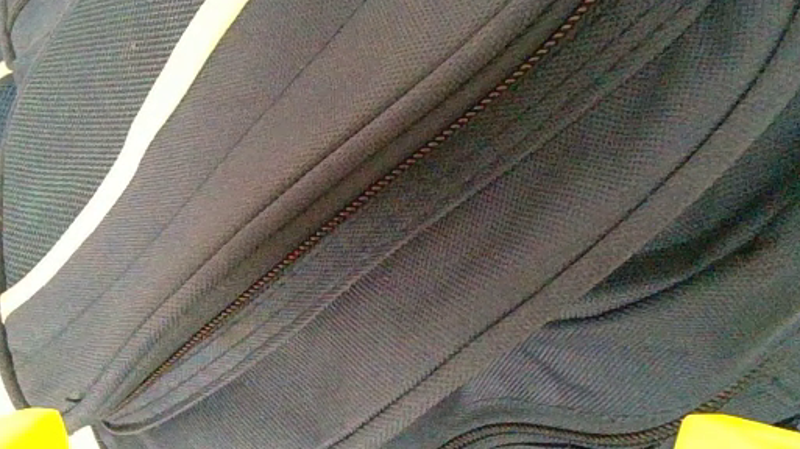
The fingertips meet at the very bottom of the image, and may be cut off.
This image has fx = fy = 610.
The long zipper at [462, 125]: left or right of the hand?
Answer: right
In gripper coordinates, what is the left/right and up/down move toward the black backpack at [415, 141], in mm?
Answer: right: 7, then up: 35
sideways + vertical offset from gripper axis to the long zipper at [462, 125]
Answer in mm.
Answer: right: 15, then up: 38
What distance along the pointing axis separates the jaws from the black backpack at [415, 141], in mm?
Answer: 36
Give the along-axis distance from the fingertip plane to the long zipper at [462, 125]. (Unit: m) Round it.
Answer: 0.04
